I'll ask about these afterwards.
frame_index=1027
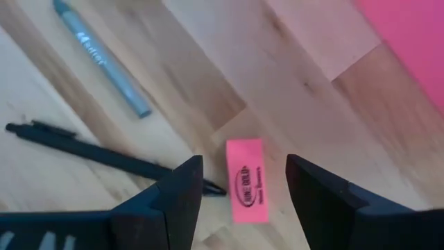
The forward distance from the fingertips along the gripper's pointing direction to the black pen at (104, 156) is 3cm.
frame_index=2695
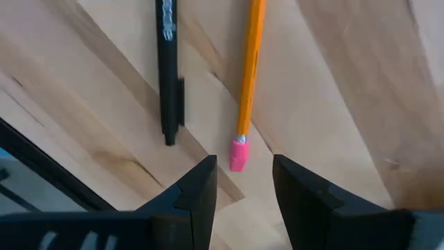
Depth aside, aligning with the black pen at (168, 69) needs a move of 4cm left and 4cm up.
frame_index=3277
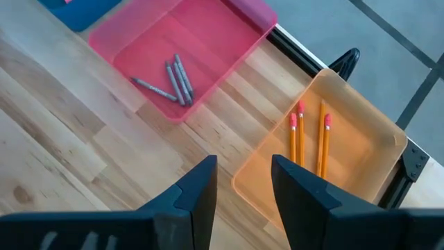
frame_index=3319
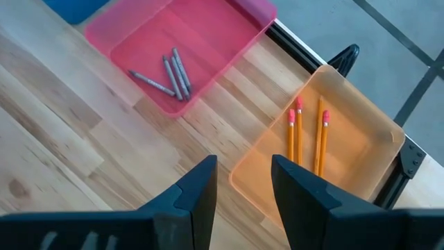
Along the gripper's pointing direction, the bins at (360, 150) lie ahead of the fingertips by 28cm.
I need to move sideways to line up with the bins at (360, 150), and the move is 24cm right.
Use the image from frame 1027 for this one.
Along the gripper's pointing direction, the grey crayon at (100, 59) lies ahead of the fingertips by 4cm.
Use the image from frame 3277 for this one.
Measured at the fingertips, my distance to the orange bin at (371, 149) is 41cm.
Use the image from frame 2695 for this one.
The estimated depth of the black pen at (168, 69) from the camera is 12cm.
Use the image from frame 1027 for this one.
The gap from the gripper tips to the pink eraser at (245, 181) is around 3cm.
